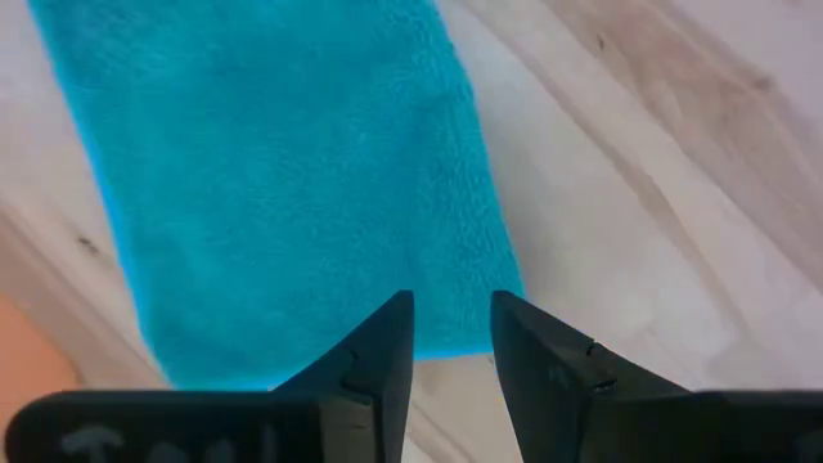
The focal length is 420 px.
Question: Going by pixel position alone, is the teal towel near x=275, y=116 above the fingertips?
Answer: Yes.

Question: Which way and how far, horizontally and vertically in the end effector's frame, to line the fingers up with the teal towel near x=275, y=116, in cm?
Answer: The sideways and vertical offset from the gripper's axis to the teal towel near x=275, y=116 is 6.3 centimetres to the left and 4.2 centimetres up.

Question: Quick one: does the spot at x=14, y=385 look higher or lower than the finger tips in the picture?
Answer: In the picture, the spot at x=14, y=385 appears lower than the finger tips.

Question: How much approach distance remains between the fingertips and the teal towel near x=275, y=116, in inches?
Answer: 2.7 inches ahead.

